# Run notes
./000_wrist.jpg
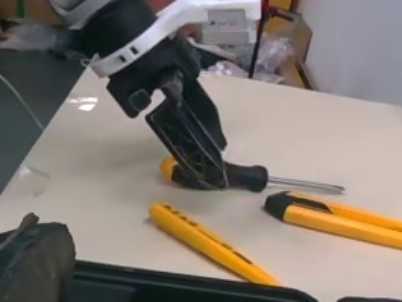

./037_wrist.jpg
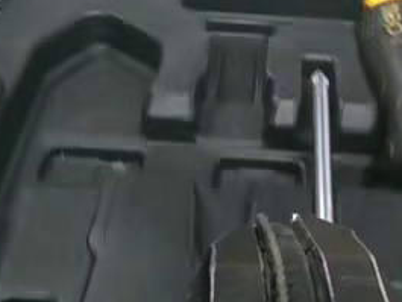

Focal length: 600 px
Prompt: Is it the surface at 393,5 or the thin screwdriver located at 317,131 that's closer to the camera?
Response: thin screwdriver located at 317,131

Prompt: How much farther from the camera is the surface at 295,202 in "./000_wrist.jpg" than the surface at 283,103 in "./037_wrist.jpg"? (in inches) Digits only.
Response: 10.4

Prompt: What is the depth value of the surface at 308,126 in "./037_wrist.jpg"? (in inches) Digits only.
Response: 6.7

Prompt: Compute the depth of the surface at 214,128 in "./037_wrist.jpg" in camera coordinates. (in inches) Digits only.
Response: 7.0

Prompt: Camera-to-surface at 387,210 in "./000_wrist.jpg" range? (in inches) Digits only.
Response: 19.0

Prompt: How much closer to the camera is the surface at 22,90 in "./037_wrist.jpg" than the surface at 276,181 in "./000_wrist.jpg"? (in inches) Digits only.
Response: 12.3

